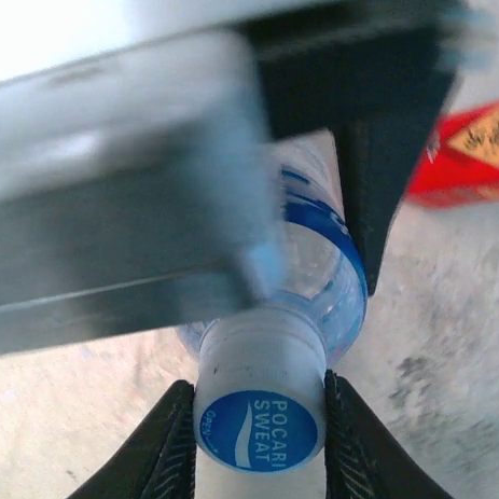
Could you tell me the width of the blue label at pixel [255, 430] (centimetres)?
1.9 centimeters
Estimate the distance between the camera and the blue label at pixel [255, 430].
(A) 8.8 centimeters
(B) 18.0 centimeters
(A) 8.8 centimeters
